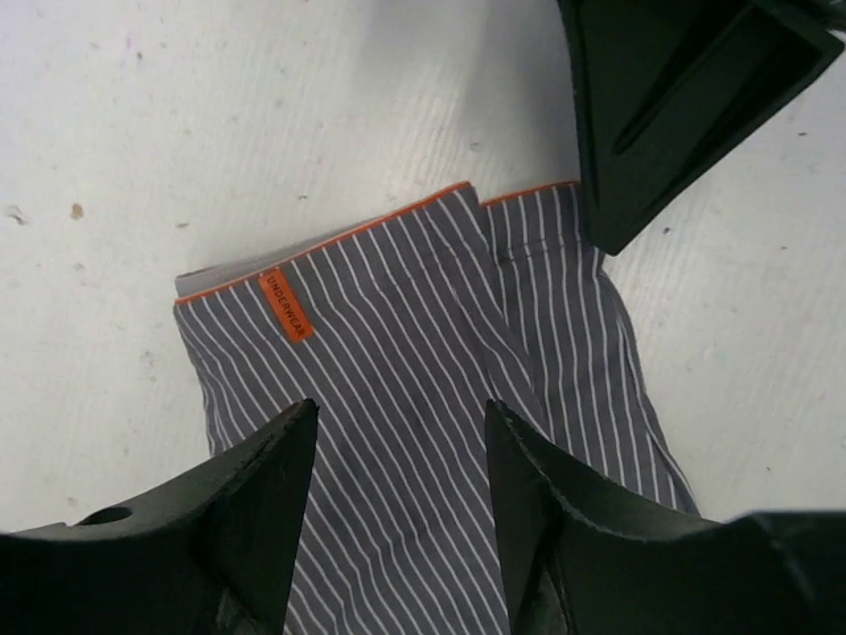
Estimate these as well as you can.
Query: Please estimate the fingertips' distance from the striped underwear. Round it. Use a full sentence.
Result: The gap between the jaw tips and the striped underwear is about 7 cm.
